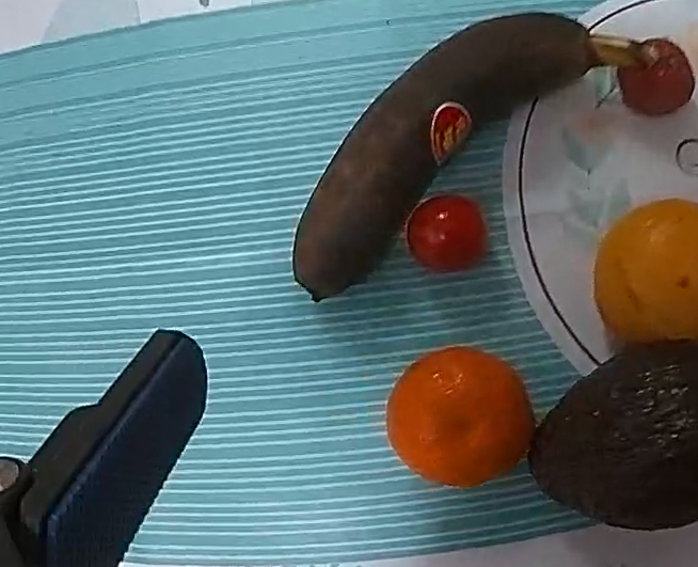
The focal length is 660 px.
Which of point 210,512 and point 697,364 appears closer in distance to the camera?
point 697,364

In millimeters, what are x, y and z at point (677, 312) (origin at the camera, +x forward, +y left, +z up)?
(181, -98, -12)

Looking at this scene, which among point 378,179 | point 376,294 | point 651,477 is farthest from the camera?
point 376,294

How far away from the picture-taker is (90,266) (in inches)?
10.10

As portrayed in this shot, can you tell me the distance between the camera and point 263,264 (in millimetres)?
247

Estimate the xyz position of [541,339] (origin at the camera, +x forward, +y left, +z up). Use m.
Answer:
(0.229, -0.068, -0.021)

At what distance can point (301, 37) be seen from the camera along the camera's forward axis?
26.5cm

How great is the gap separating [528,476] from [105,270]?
179mm

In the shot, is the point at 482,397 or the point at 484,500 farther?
the point at 484,500

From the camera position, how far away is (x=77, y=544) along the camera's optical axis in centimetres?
7.9

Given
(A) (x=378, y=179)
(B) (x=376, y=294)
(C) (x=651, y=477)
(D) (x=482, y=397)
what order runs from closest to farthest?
(C) (x=651, y=477)
(D) (x=482, y=397)
(A) (x=378, y=179)
(B) (x=376, y=294)

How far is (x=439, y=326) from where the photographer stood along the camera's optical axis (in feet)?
0.769

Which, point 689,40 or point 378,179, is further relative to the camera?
point 689,40

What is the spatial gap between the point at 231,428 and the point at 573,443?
121 mm

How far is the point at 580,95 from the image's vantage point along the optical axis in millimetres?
244

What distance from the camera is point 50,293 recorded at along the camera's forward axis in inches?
10.11

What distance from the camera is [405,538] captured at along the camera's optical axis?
0.221 m

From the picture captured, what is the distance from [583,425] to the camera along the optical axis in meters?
0.183

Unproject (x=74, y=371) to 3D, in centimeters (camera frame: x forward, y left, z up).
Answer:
(24.9, 11.1, -3.9)

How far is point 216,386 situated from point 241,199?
0.072m

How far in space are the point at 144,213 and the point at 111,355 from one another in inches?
2.29

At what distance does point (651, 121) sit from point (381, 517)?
7.30 inches

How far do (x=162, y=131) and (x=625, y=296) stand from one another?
19.2cm
